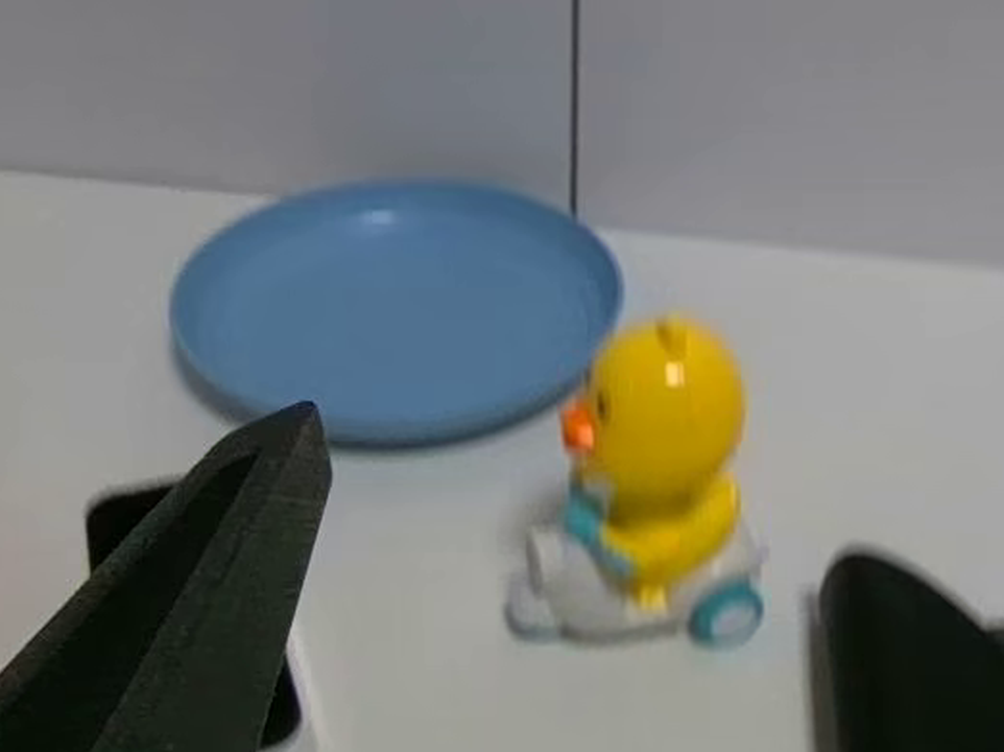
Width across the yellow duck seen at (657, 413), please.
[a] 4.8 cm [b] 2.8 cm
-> a
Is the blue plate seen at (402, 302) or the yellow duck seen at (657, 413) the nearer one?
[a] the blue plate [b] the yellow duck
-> b
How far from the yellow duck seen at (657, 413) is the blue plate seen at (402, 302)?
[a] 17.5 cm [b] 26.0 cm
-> b
